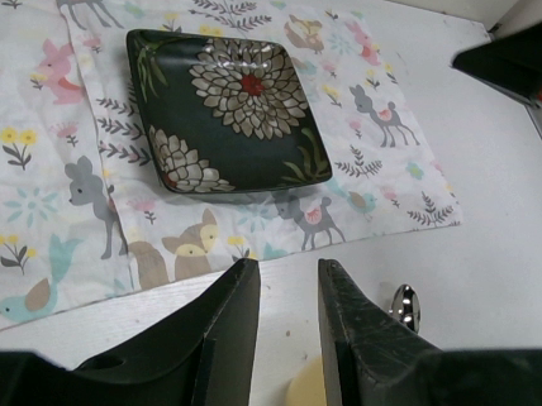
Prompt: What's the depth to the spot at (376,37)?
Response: Around 72.9 centimetres.

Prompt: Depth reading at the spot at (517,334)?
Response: Around 57.4 centimetres.

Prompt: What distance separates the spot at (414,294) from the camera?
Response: Around 50.3 centimetres.

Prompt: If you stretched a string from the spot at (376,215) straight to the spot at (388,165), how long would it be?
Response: Around 8.1 centimetres.

